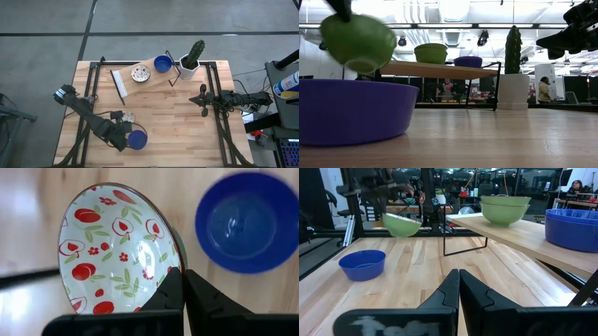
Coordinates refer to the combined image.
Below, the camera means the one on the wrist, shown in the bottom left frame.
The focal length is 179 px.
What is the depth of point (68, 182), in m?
0.305
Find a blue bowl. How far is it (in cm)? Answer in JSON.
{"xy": [250, 222], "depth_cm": 25.5}
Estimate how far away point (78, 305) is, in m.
0.160
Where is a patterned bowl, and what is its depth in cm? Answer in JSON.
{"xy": [119, 249], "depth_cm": 16.4}
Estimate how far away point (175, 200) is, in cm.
27.6
